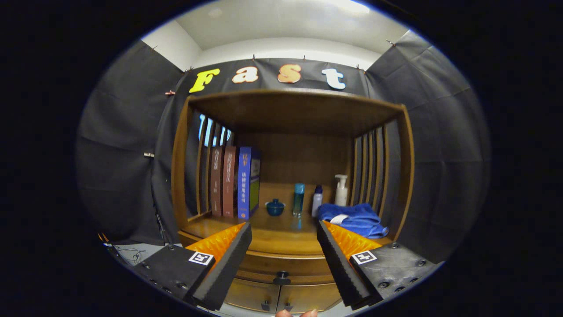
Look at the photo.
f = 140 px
Query: please estimate depth for the teal bottle near [298, 199]
Result: Roughly 53.9cm from the viewpoint.
Query: Say the depth of the small white bottle near [317, 200].
Result: About 53.4cm from the camera.
Query: Verify: the folded blue towel near [354, 219] has smaller depth from the camera than the pump bottle near [341, 190]. Write 1 for yes and 0 for no.
Result: 1
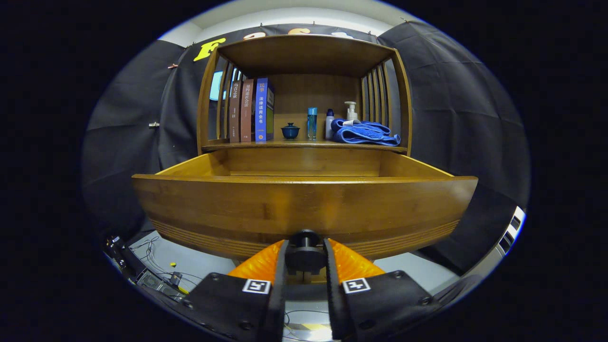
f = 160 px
Query: please estimate depth for the surface at [373, 139]
Result: Roughly 38.8cm from the viewpoint.
Query: Say the depth of the dark round drawer knob near [304, 243].
Result: About 13.3cm from the camera.
Query: Verify: the folded blue towel near [365, 133] has smaller depth from the camera than the blue bottle near [312, 123]. Write 1 for yes and 0 for no.
Result: 1
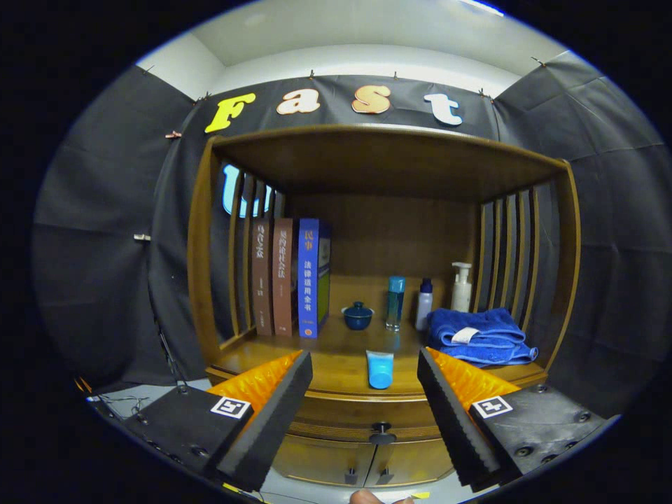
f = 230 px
Query: please estimate depth for the cabinet near [208, 279]
Result: Roughly 31.3cm from the viewpoint.
Query: Say the depth of the surface at [479, 332].
Result: About 29.3cm from the camera.
Query: Verify: the pump bottle near [461, 286] has smaller depth from the camera than the drawer near [361, 429]. Write 1 for yes and 0 for no.
Result: 0
